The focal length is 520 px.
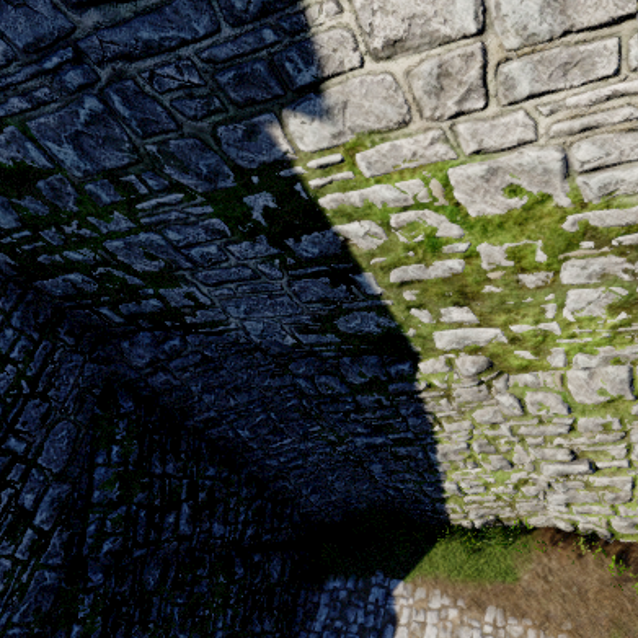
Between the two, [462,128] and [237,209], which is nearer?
[462,128]

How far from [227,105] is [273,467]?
27.4ft

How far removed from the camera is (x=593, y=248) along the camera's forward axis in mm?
5327

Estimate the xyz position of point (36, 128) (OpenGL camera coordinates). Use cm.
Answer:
(-292, 198, -624)

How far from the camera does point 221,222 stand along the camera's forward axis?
22.0ft

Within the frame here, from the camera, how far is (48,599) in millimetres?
9111

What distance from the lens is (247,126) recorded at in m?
5.37

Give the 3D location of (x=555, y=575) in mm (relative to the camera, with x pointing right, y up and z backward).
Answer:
(4942, -5354, -9893)

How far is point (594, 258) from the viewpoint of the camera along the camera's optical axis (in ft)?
17.8

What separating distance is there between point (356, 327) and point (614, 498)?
5959 mm

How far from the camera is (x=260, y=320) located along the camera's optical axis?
8.47 m

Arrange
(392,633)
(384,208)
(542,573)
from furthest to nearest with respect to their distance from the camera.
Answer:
(392,633) → (542,573) → (384,208)

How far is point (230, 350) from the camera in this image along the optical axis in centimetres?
943

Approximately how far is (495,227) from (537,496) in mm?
6835

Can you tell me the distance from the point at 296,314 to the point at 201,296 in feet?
4.83

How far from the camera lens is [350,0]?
13.5 ft

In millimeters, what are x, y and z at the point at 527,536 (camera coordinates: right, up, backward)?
(4631, -4810, -10645)

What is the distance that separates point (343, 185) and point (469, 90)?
1666 millimetres

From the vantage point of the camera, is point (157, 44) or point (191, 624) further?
point (191, 624)

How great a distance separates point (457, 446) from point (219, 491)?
527 cm

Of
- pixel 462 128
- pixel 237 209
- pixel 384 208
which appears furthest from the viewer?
pixel 237 209

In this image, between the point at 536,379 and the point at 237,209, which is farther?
the point at 536,379

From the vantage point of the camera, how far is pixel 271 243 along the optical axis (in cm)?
678
